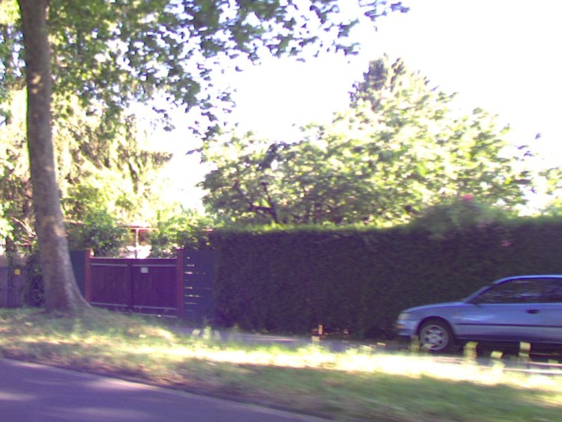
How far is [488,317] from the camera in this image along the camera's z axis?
11.7 metres

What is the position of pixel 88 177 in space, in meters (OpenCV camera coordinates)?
(-6.76, -1.15, 22.79)

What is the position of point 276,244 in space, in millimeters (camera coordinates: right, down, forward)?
(-135, 784, 16177)

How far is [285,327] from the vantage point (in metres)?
16.1

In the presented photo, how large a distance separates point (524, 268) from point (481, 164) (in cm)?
532

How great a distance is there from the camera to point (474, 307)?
11.9 m

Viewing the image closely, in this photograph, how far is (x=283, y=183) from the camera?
2063cm

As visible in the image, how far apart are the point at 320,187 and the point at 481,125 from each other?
14.3 ft

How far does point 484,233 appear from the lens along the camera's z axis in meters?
13.8

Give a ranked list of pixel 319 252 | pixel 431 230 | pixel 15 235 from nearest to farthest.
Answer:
pixel 431 230, pixel 319 252, pixel 15 235

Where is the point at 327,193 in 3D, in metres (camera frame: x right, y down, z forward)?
(1.12, -0.42, 16.92)

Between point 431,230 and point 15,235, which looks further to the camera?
point 15,235

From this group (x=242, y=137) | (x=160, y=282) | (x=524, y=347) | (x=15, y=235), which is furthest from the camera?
(x=15, y=235)

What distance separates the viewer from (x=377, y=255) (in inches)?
584

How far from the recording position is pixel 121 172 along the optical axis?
2763cm

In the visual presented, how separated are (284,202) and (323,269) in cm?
548

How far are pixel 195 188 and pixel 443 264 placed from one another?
9.11 metres

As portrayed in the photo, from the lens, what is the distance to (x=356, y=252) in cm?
1503

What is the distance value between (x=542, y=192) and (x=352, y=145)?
17.7 ft

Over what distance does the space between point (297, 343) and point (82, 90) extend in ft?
26.6

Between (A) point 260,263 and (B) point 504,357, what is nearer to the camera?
(B) point 504,357

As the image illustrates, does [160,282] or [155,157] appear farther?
[155,157]

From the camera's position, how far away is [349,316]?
15121 mm
